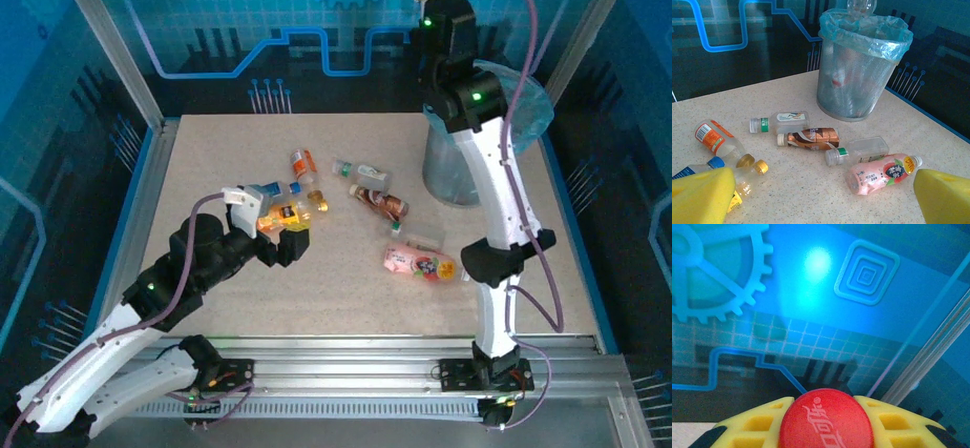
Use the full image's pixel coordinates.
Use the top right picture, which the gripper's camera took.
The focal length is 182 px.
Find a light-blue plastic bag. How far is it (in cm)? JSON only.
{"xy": [876, 43], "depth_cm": 42.3}
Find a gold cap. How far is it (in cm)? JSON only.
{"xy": [761, 166], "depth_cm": 39.4}
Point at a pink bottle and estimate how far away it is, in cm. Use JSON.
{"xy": [884, 173], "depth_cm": 42.0}
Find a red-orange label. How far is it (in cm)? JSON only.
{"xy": [716, 137], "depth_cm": 41.4}
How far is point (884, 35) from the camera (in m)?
0.565
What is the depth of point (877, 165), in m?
0.428
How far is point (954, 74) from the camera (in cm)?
64.1
